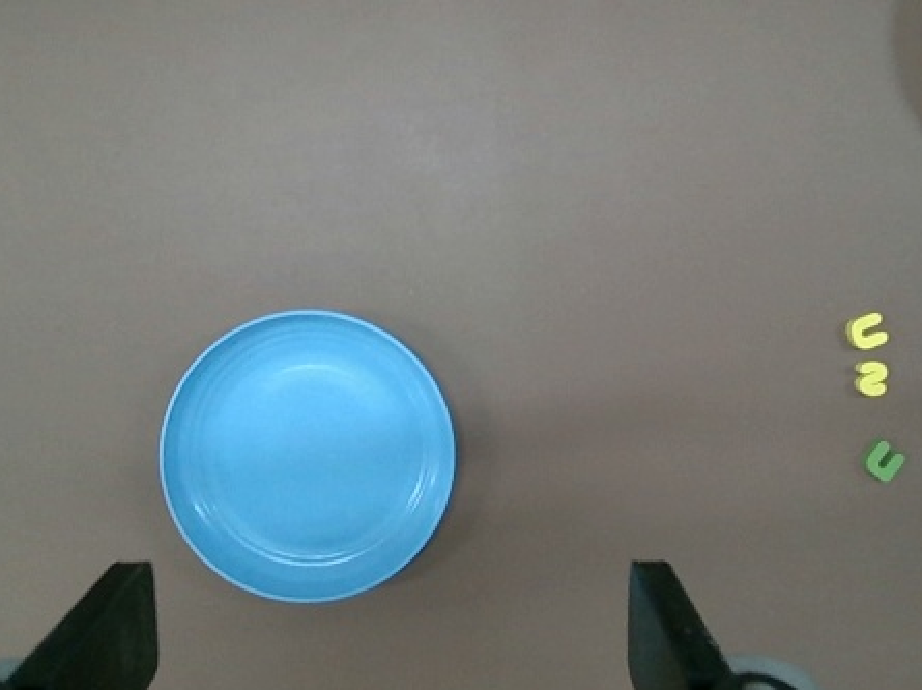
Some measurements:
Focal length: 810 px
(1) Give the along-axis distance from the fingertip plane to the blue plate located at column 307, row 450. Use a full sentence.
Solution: The forward offset of the blue plate from the gripper's fingertips along the tool axis is 15.2 inches.
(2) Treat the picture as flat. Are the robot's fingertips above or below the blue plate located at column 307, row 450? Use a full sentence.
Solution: The robot's fingertips appear below the blue plate located at column 307, row 450 in the picture.
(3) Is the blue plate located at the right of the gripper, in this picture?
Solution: no
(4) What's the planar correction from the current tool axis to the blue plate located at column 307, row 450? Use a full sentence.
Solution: In the tool frame, pointing the fingers straight at the blue plate located at column 307, row 450 calls for a shift of 3.4 inches left and 3.7 inches down.
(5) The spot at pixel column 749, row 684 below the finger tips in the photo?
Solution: Yes.
